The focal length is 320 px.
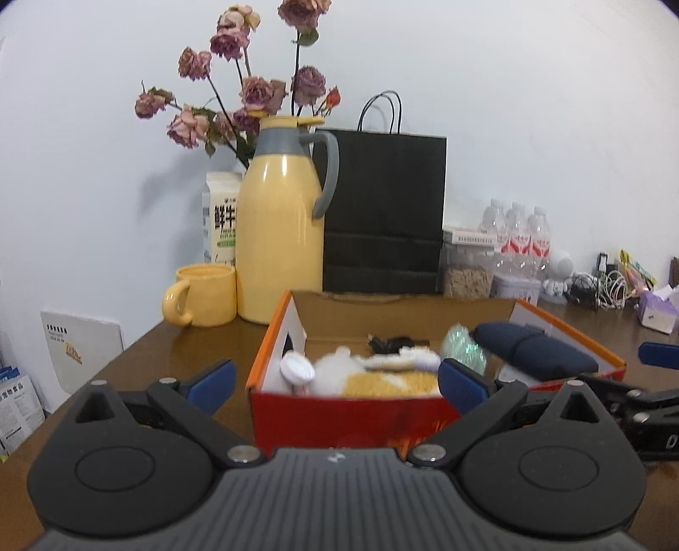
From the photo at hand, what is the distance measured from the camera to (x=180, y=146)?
2.129 feet

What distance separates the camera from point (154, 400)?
0.256 feet

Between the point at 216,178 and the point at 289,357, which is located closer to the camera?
the point at 289,357

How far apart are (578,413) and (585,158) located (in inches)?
36.02

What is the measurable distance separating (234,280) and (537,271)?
2.195 ft

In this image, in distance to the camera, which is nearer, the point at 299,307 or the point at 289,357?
the point at 289,357

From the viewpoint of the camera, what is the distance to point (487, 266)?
0.582 meters

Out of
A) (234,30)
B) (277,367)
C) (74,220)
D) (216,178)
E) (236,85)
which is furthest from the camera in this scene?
(74,220)

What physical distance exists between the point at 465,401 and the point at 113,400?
122 millimetres

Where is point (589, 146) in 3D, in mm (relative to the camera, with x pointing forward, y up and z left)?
(620, 386, -711)

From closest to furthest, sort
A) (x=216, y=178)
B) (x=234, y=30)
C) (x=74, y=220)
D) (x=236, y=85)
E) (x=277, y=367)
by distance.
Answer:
1. (x=277, y=367)
2. (x=234, y=30)
3. (x=216, y=178)
4. (x=236, y=85)
5. (x=74, y=220)

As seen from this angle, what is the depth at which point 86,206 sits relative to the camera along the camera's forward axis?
0.678 meters

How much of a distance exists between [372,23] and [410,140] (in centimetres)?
35.5

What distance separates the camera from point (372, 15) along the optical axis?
55.5 centimetres

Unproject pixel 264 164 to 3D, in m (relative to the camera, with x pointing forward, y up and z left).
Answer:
(0.432, 0.174, 0.107)

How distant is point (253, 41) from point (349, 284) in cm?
62.2

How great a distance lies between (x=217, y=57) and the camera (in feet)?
1.922

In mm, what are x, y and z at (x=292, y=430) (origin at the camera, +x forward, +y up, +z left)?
(186, -94, 29)

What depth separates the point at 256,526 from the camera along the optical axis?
39 millimetres

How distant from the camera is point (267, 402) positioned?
0.589 feet

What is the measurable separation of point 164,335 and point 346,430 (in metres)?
0.333

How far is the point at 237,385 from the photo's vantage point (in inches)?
11.98

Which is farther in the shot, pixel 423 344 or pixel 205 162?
pixel 205 162
